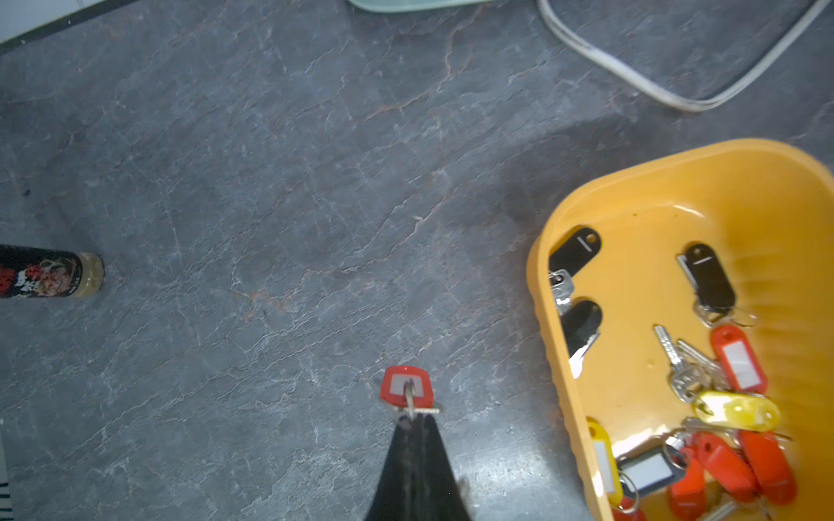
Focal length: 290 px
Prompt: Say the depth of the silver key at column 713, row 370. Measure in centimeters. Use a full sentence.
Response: The distance from the camera to the silver key at column 713, row 370 is 21.0 cm.

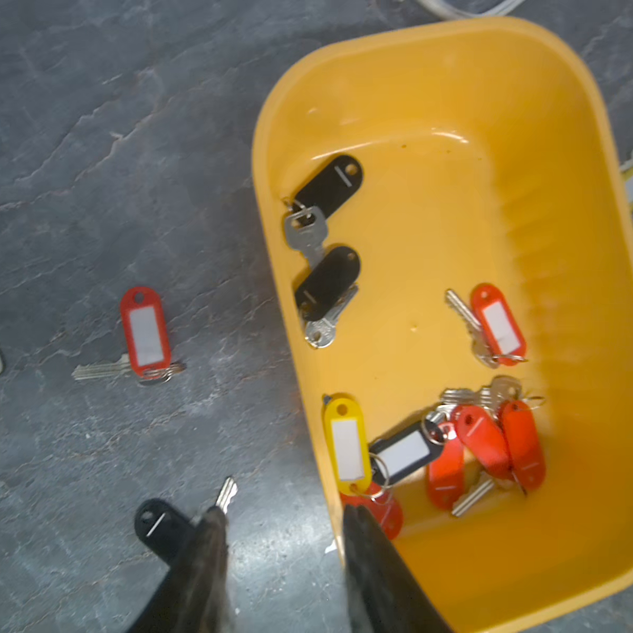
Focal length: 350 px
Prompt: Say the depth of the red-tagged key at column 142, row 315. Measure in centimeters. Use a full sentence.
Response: The distance from the camera to the red-tagged key at column 142, row 315 is 19.9 cm.

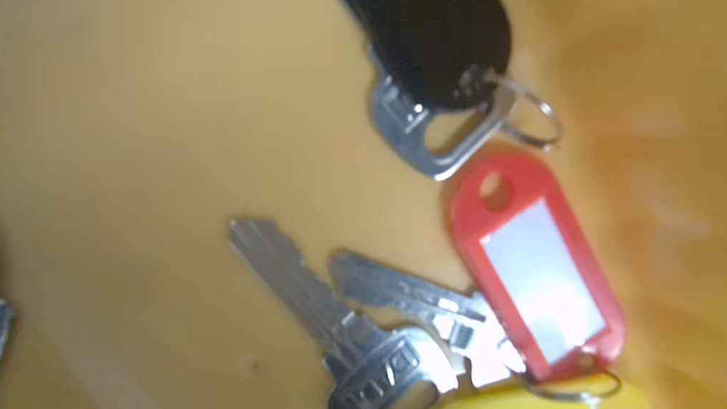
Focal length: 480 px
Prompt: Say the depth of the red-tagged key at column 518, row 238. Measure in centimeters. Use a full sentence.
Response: The distance from the camera to the red-tagged key at column 518, row 238 is 9.1 cm.

